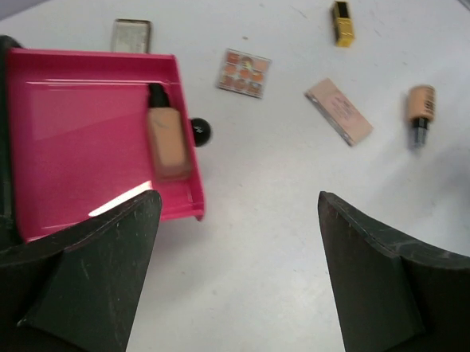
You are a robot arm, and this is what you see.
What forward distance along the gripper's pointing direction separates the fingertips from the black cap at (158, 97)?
166 mm
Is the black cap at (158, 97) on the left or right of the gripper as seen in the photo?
Left
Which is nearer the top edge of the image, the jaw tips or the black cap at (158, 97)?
The black cap at (158, 97)
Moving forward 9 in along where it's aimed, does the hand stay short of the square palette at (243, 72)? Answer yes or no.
Yes
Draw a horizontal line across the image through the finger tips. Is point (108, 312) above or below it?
Below
